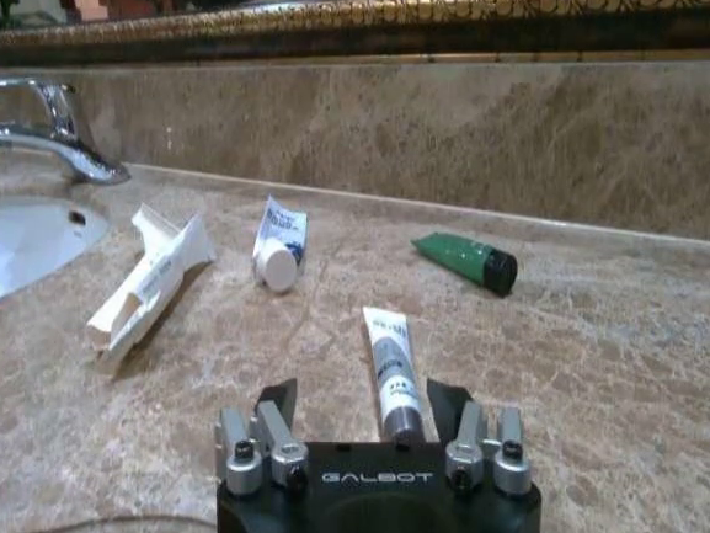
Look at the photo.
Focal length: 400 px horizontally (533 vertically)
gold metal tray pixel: can't see any gold metal tray
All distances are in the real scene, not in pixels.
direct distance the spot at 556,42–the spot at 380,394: 33 cm
